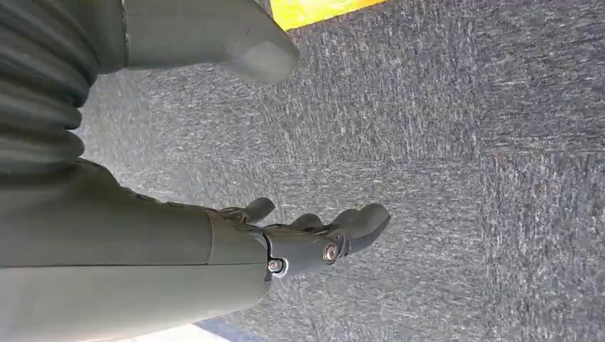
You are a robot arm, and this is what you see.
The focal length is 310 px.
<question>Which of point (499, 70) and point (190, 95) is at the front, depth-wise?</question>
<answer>Point (499, 70)</answer>
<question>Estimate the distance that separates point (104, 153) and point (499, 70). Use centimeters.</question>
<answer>141.7 cm</answer>
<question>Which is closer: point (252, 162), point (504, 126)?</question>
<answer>Point (504, 126)</answer>
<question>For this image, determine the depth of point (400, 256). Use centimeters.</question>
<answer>70.4 cm</answer>
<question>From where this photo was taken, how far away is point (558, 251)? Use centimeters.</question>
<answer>53.2 cm</answer>
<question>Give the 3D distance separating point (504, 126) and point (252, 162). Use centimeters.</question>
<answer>58.2 cm</answer>
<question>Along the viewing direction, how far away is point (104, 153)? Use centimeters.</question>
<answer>130.3 cm</answer>
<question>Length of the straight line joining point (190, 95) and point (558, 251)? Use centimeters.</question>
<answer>92.6 cm</answer>
